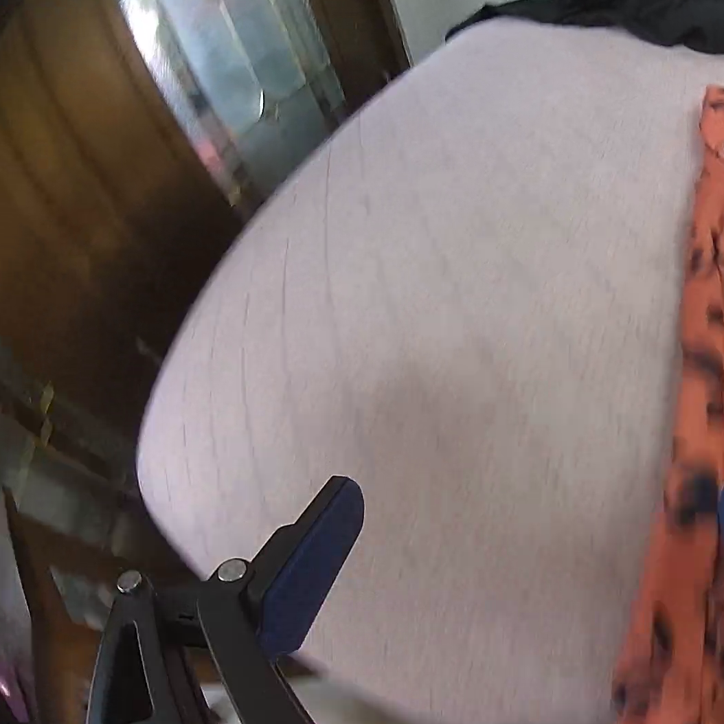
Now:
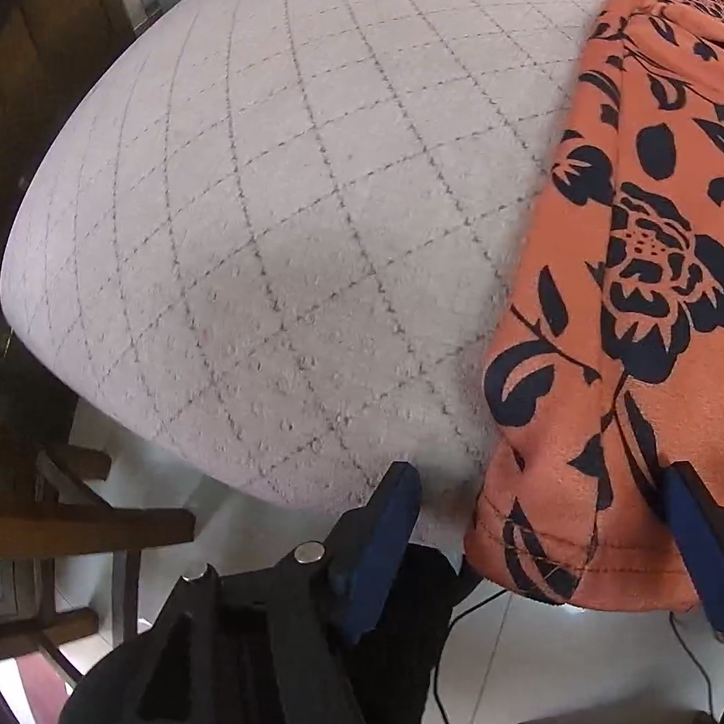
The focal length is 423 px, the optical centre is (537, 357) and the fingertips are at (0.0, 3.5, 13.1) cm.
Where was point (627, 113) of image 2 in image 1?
out of view
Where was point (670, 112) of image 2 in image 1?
out of view
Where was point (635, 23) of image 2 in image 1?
out of view
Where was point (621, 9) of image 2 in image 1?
[710, 216]
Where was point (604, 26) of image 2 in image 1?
[697, 253]
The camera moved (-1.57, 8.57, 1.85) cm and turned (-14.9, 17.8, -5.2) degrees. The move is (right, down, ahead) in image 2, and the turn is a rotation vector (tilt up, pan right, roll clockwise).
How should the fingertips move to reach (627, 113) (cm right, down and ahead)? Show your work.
In image 1: out of view, so can't triangulate
Estimated depth ~ 15.3 cm
Right of the camera ~ 3.8 cm
Down from the camera ~ -10.2 cm
Offset = (right, down, depth) - fingertips = (3.8, -10.2, 15.3) - (0.0, 3.5, 13.1) = (3.8, -13.7, 2.2) cm
Between the fingers? no
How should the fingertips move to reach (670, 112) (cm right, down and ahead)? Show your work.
In image 1: out of view, so can't triangulate
Estimated depth ~ 16.0 cm
Right of the camera ~ 5.9 cm
Down from the camera ~ -11.0 cm
Offset = (right, down, depth) - fingertips = (5.9, -11.0, 16.0) - (0.0, 3.5, 13.1) = (5.9, -14.5, 2.9) cm
Between the fingers? no
